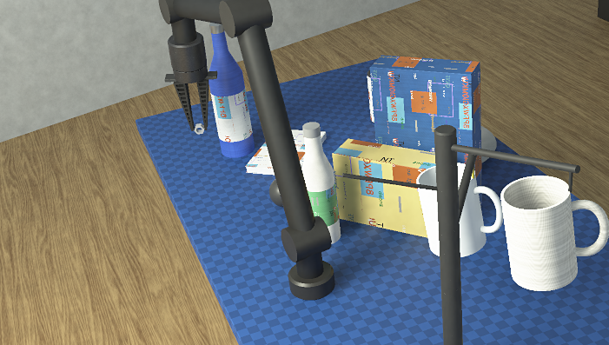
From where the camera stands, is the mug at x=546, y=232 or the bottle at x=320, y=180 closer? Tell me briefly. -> Pretty sure it's the mug.
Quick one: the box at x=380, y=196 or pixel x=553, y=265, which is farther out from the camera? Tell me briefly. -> That's the box at x=380, y=196.
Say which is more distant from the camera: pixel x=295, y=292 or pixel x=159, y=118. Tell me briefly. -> pixel x=159, y=118
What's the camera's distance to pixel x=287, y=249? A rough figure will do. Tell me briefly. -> Roughly 1.4 metres from the viewpoint.
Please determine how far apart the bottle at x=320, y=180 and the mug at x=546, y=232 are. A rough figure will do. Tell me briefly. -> Approximately 0.6 metres.
